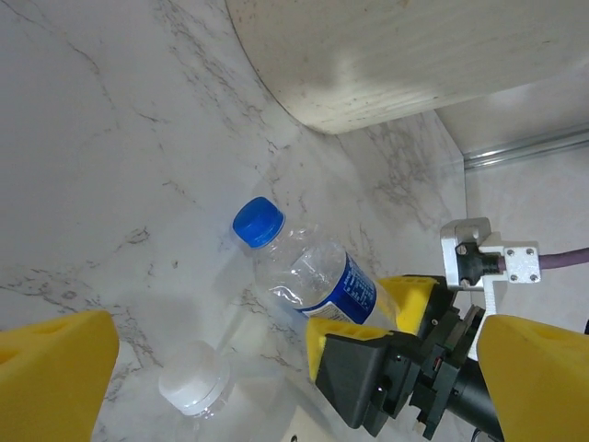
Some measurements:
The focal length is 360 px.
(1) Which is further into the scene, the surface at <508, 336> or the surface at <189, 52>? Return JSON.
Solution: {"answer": "surface at <189, 52>"}
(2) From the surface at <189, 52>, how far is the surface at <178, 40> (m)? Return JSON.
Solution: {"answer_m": 0.010}
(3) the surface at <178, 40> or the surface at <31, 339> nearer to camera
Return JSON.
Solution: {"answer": "surface at <31, 339>"}
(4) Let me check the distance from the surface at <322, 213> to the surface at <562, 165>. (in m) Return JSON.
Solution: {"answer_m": 0.635}
